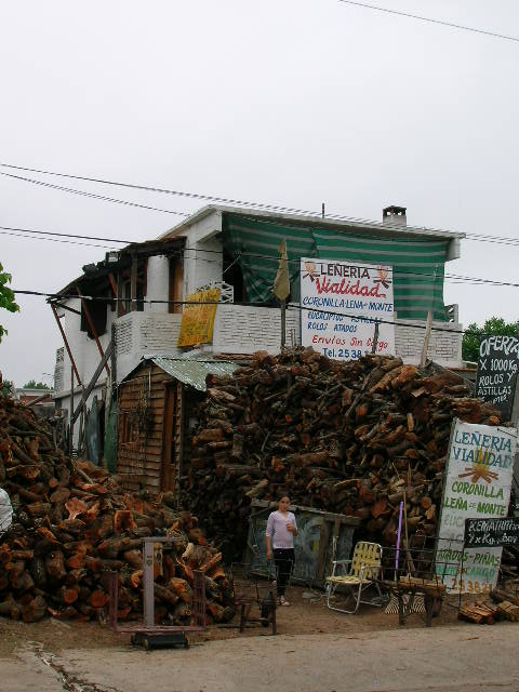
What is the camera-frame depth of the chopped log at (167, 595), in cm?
981.2
